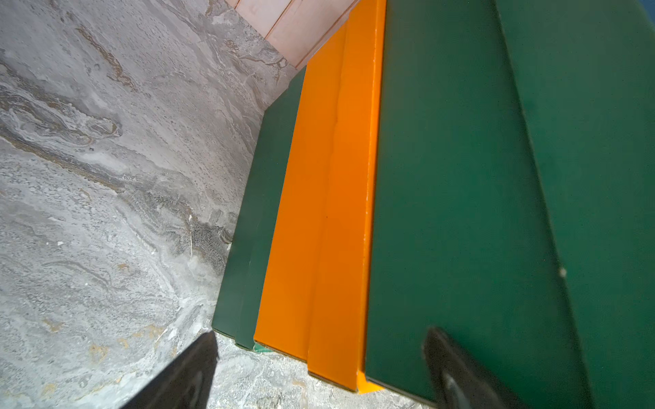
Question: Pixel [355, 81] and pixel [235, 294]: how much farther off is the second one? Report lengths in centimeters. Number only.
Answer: 5.8

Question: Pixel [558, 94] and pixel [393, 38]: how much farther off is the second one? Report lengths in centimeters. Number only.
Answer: 10.3

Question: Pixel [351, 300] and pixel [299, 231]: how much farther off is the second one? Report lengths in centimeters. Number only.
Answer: 6.4

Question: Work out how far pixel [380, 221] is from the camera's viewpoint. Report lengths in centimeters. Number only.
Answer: 14.1

